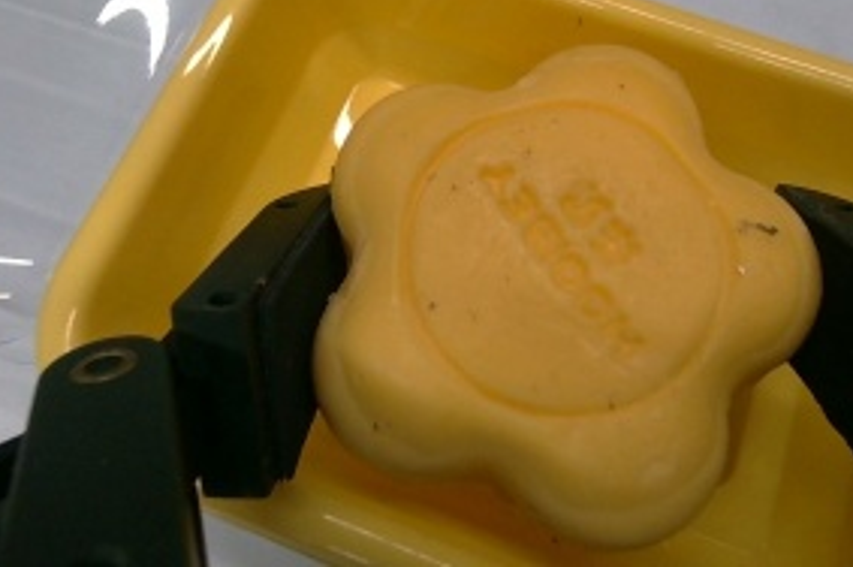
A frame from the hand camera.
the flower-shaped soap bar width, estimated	0.054 metres.
